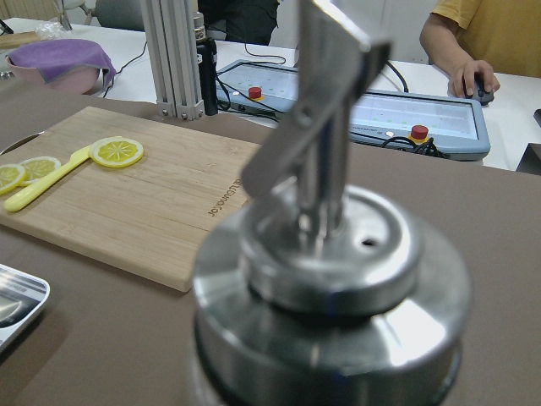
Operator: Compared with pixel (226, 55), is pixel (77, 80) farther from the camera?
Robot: No.
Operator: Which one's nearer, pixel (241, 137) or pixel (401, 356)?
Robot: pixel (401, 356)
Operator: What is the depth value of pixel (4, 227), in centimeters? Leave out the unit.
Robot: 41.2
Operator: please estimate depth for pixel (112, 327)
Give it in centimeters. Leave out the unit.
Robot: 32.0
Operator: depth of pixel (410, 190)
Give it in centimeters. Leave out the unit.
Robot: 46.6
